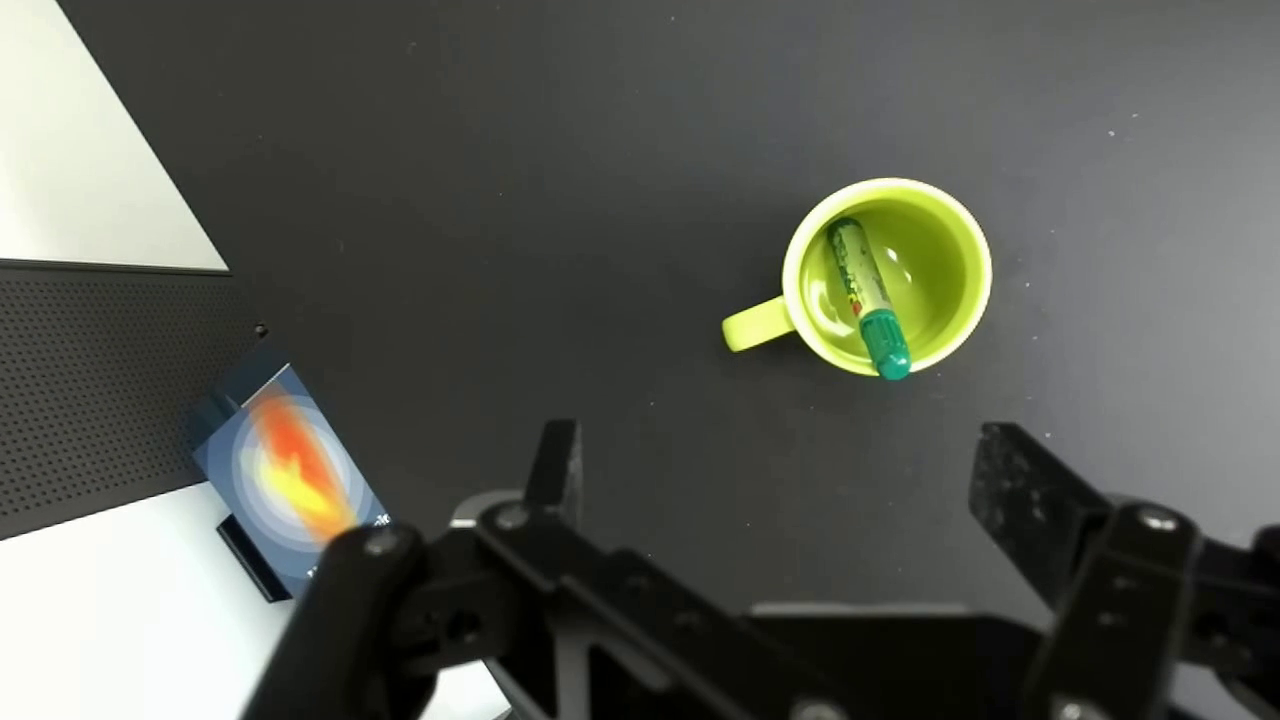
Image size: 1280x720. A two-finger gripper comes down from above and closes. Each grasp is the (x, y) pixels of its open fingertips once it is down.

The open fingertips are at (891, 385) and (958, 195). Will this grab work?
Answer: Yes

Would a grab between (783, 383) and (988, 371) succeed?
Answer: No

